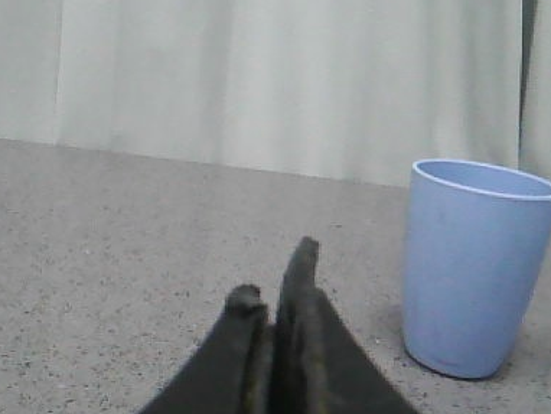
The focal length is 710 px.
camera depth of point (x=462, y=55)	0.77m
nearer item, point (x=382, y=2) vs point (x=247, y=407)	point (x=247, y=407)
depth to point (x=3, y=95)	0.77m
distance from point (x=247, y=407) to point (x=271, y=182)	0.67m
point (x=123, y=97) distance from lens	0.77m
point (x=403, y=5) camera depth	0.75m
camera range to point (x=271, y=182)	0.75m
